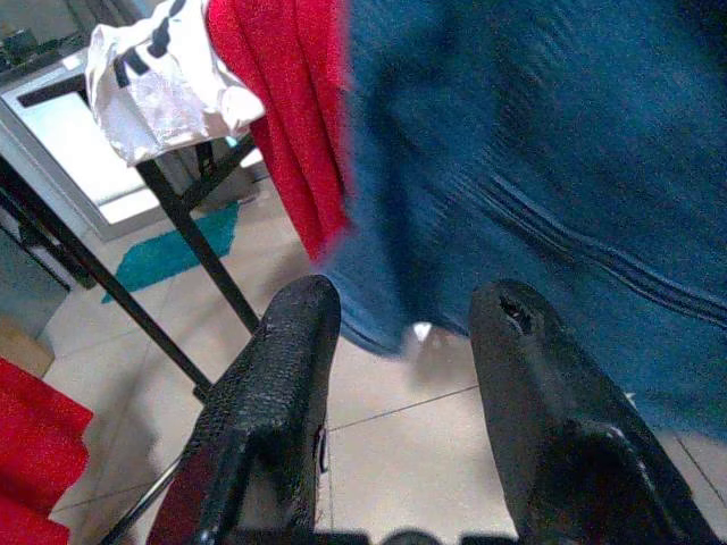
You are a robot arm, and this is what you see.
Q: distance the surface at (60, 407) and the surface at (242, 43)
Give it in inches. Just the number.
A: 28.5
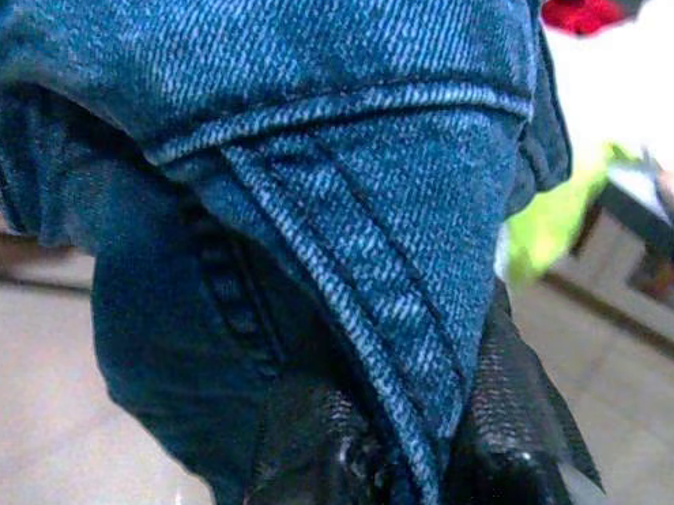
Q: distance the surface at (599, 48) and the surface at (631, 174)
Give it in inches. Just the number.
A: 6.8
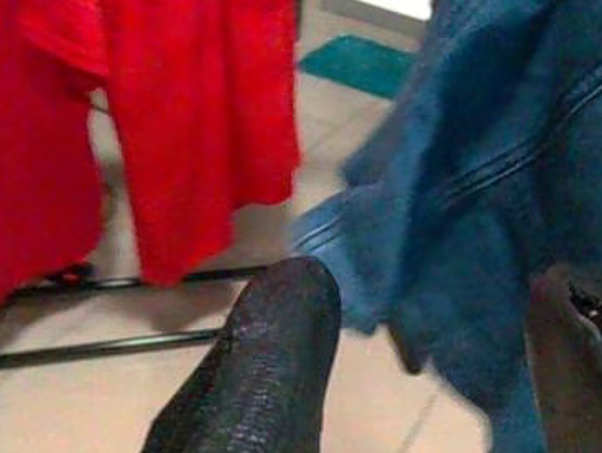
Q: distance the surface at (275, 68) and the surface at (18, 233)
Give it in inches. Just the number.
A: 15.4
